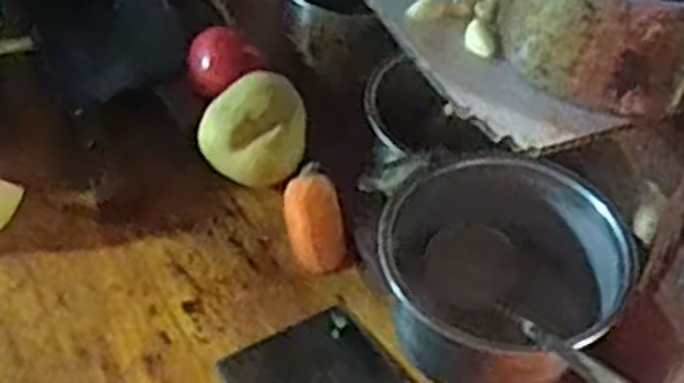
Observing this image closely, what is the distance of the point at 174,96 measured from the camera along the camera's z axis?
808 mm

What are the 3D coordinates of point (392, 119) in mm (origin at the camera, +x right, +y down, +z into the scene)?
(37, -54, 729)

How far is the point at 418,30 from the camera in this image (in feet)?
1.748

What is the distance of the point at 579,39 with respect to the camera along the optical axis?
0.475 m

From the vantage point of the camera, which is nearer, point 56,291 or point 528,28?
point 528,28

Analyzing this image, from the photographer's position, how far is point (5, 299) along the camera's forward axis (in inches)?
26.80

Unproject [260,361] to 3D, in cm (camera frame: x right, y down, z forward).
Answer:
(-5.4, 11.4, 65.6)

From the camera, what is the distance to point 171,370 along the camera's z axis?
2.123 ft

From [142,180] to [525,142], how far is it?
364 mm

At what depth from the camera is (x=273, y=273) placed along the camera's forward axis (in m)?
0.708

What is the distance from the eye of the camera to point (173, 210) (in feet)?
2.487

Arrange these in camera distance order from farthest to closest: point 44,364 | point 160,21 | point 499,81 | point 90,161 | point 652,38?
1. point 160,21
2. point 90,161
3. point 44,364
4. point 499,81
5. point 652,38

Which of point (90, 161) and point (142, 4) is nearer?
point (90, 161)

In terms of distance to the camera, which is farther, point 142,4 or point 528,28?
point 142,4

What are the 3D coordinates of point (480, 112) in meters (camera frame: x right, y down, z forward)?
(0.070, -0.040, 0.496)

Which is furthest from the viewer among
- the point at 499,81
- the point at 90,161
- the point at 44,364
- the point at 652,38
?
the point at 90,161

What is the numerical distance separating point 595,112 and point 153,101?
0.406 metres

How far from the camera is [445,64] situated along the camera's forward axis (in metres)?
0.524

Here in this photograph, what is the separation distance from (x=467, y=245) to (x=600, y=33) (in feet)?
0.756

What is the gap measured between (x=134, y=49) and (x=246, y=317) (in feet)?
0.879

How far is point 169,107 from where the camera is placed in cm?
79.6

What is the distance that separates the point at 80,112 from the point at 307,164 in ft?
0.613

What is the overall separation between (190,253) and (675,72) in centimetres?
37.5
